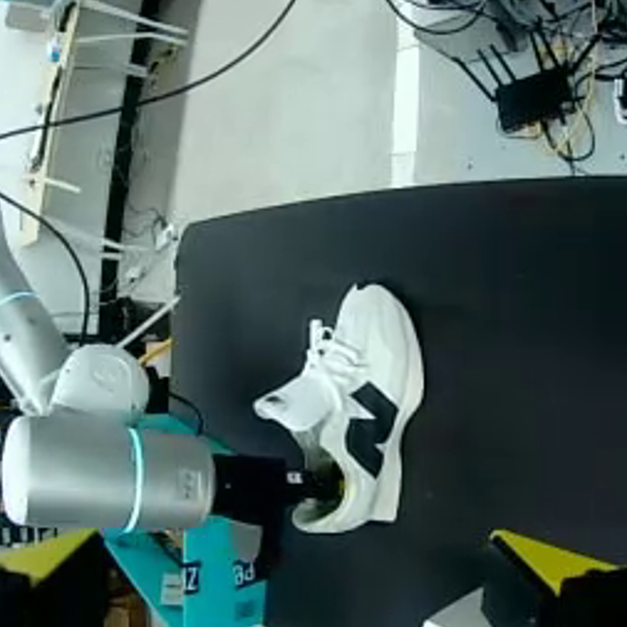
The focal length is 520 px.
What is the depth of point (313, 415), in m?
0.523
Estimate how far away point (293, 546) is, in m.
0.763
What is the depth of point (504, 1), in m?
0.916
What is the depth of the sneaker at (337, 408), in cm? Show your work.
Actual size ≈ 17.5 cm
Endpoints: (256, 408), (415, 408)
Size in the image = 415 − 256 = 159 px
Distance from the camera = focal length × actual size / size in the image = 520 × 17.5 / 159 = 57.2 cm
